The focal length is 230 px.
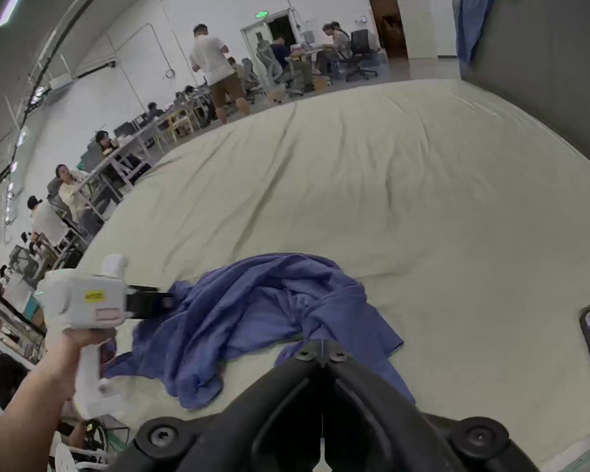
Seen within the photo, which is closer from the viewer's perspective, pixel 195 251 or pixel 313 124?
pixel 195 251

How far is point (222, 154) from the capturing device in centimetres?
86.0

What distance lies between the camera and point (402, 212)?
0.347 metres

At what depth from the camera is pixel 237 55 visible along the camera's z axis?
5357 mm

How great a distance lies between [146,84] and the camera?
5905 millimetres

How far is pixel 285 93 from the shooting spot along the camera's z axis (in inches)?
153.95

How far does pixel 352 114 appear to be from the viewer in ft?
2.418

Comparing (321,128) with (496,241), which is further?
(321,128)

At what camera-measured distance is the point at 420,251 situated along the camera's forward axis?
0.943ft

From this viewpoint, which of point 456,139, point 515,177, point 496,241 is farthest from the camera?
point 456,139

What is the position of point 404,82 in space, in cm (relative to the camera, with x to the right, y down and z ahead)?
(56.2, -84.4, 97.0)

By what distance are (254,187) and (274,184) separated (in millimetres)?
56

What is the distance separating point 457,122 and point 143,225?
106.1cm

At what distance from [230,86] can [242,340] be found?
10.849 feet

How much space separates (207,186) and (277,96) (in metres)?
4.095

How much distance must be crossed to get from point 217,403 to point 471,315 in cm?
33.3

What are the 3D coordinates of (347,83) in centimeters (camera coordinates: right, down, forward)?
(86.5, -274.1, 347.5)

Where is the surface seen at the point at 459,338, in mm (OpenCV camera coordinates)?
(179, 113, 192)

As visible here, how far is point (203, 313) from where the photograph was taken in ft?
0.988

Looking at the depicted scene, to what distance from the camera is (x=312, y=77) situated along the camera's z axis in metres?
3.526

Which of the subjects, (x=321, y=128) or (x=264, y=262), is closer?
(x=264, y=262)

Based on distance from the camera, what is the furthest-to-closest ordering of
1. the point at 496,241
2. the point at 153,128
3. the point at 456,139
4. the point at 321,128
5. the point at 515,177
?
the point at 153,128 > the point at 321,128 > the point at 456,139 > the point at 515,177 > the point at 496,241

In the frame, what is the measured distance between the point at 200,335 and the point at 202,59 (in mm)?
3317
